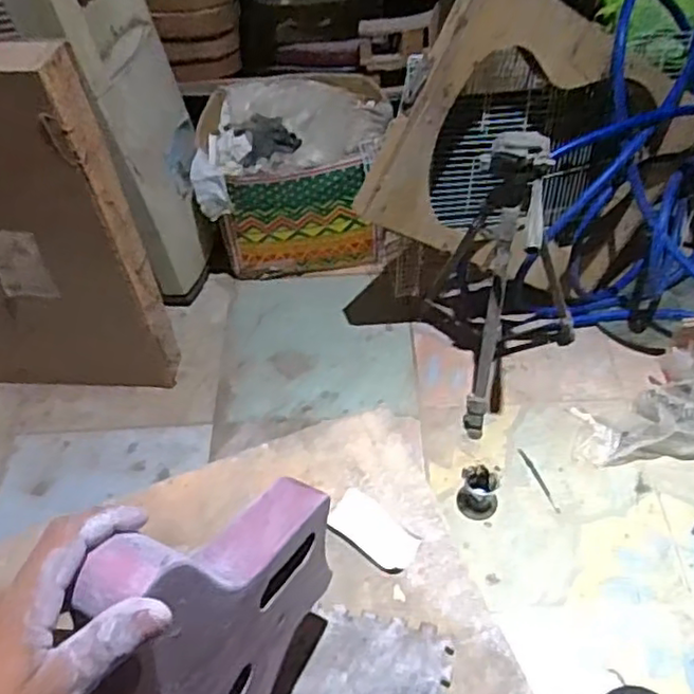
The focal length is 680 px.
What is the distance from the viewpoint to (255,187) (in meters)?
1.342

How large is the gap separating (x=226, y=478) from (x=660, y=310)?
3.339ft

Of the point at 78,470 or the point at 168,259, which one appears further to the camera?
the point at 168,259

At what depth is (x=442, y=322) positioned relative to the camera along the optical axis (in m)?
1.407

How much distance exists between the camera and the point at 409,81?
111.8cm

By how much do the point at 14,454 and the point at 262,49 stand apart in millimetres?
984

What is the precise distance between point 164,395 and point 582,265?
871 mm

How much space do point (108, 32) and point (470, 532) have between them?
3.586 feet

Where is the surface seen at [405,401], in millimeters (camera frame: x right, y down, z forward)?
(115, 107, 1338)

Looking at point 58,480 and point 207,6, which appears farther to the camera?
point 207,6

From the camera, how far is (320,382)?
54.31 inches

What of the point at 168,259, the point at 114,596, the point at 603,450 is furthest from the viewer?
the point at 168,259

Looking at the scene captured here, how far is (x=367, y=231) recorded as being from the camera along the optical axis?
1.490 meters

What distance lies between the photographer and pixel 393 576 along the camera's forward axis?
711 mm

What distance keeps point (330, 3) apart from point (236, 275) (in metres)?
0.609

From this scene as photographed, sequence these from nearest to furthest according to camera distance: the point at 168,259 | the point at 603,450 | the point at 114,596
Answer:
1. the point at 114,596
2. the point at 603,450
3. the point at 168,259

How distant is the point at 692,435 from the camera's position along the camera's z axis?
3.844 ft

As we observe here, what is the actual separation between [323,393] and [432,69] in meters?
0.627

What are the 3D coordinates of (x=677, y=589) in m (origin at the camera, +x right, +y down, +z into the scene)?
(0.521, 0.383, 1.078)

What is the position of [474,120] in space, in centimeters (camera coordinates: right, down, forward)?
(22.4, -39.9, 120.3)

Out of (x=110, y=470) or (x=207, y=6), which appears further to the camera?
(x=207, y=6)

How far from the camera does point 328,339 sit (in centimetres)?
144.5

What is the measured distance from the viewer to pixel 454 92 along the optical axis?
1072mm
